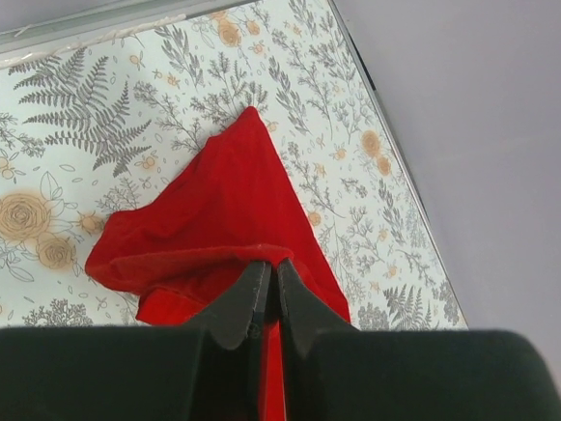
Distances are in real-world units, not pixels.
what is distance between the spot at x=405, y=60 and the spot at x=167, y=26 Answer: about 333 millimetres
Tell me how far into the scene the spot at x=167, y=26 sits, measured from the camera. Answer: about 411 millimetres
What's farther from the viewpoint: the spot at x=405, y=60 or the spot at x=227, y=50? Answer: the spot at x=405, y=60
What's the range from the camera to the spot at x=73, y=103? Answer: about 351 millimetres
